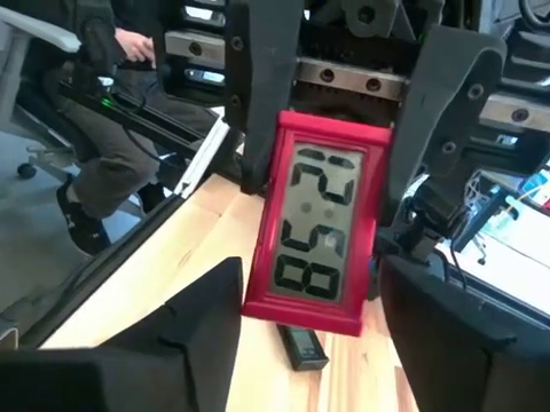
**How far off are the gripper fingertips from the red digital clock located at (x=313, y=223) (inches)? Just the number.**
0.6

